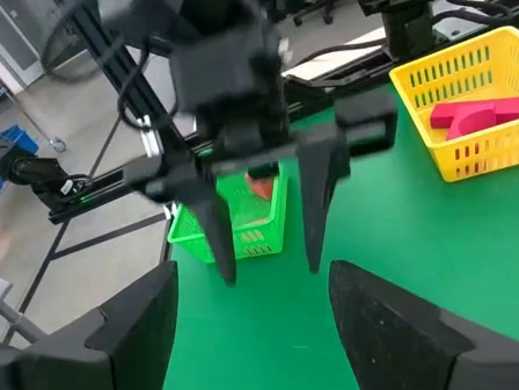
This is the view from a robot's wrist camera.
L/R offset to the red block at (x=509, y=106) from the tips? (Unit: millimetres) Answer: Right by 253 mm.
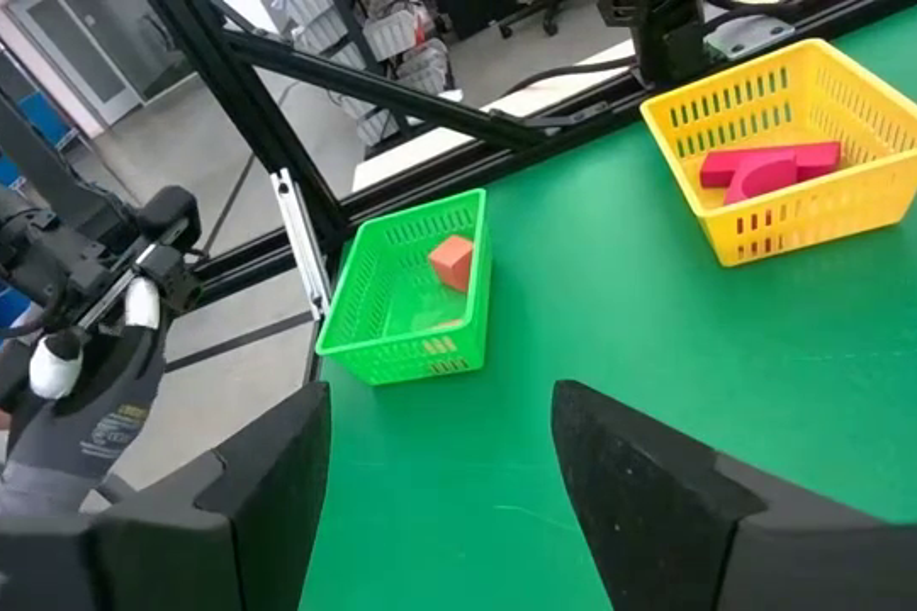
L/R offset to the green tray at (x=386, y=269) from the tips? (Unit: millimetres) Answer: Left by 11 mm.
